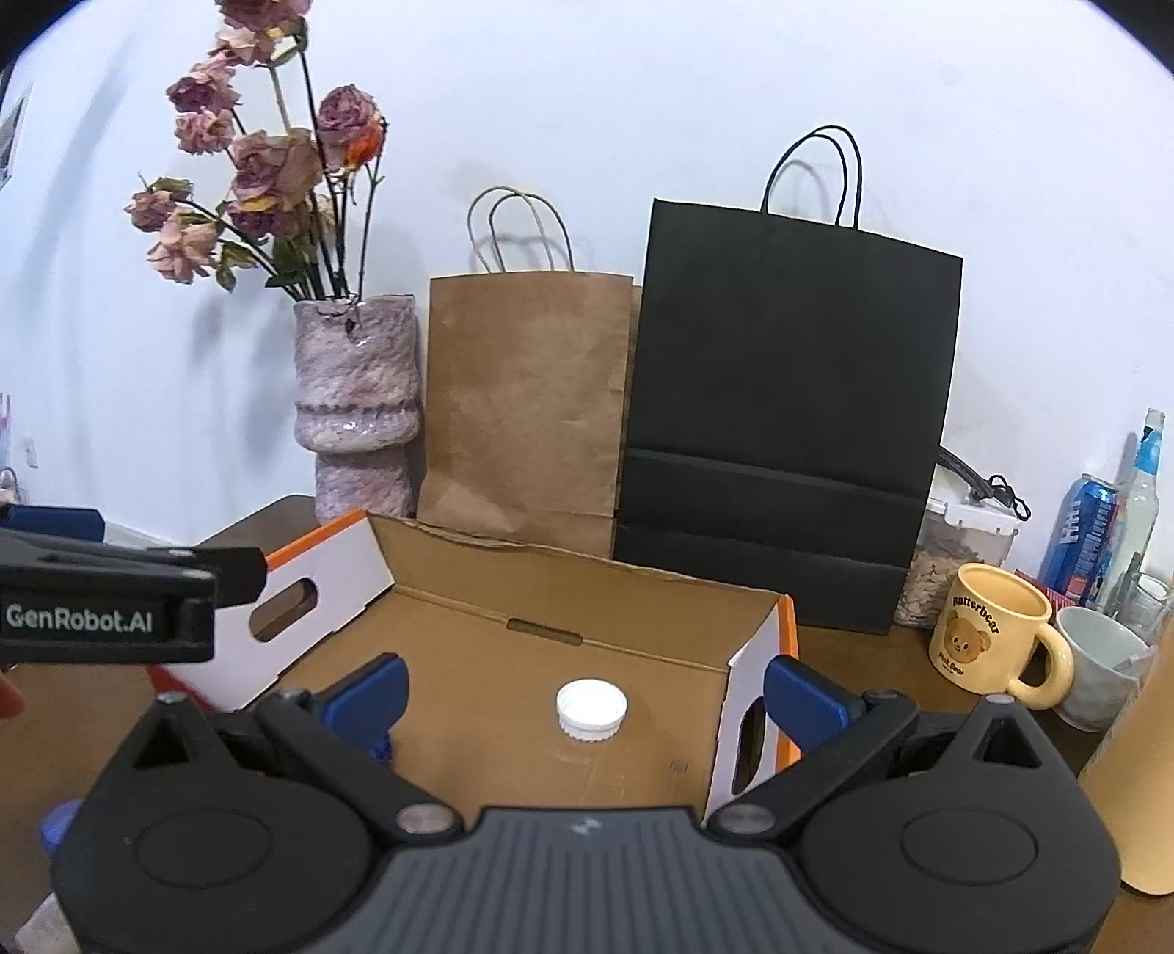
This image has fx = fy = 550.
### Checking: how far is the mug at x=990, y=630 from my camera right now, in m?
0.326 meters

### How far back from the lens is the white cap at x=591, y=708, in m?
0.305 meters

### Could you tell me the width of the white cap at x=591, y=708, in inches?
1.6 inches

